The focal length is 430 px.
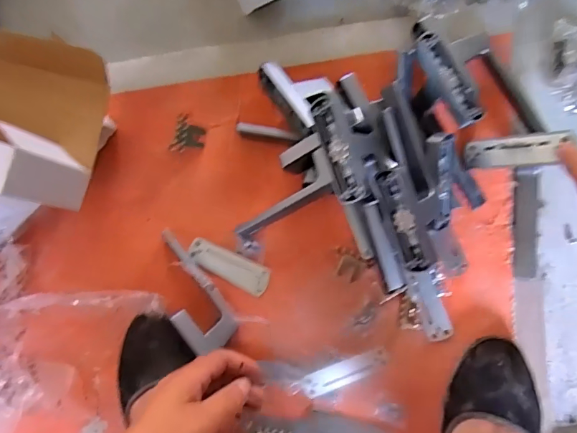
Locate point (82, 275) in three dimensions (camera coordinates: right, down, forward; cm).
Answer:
(-25.4, 7.3, 53.0)

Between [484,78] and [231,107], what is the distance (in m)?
0.278

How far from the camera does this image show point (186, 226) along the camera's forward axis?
49.9cm

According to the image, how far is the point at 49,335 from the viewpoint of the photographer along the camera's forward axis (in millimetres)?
526

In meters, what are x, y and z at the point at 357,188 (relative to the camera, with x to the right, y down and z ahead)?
(0.064, -0.025, 0.398)

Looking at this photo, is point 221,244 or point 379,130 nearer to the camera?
point 379,130

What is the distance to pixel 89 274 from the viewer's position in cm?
53.1

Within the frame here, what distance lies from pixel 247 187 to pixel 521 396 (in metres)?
0.356

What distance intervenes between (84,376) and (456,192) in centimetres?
47.4

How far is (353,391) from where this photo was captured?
472 mm

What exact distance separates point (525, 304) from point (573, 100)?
220 millimetres

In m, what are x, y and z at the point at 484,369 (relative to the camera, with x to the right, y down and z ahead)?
(0.200, 0.156, 0.438)

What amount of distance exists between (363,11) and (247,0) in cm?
13.1

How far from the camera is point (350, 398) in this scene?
0.474m

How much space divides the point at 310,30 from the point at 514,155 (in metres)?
0.264

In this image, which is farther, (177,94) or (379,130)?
(177,94)

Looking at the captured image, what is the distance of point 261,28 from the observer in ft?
1.637

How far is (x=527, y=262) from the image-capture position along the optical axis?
45.9cm

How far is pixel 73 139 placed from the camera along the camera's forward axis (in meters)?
0.438

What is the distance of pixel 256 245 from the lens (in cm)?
48.3
